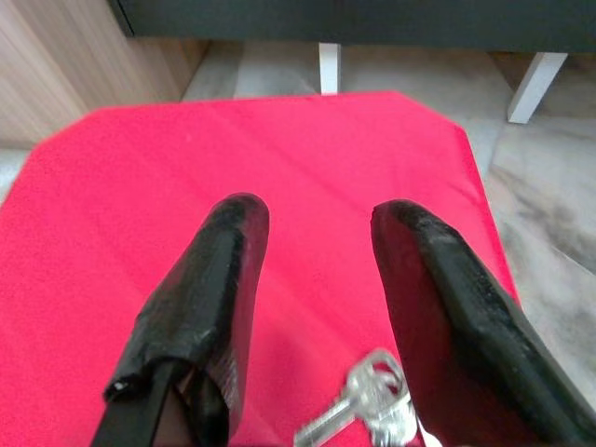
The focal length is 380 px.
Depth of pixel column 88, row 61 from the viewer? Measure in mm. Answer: It's roughly 635 millimetres from the lens.
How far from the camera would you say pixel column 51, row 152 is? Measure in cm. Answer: Looks like 23.0 centimetres.
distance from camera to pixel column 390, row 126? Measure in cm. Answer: 22.5 centimetres.
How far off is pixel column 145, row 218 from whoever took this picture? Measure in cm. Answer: That's 19.6 centimetres.
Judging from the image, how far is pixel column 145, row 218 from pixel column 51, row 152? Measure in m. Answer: approx 0.090 metres
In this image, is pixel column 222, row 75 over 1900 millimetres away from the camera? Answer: No
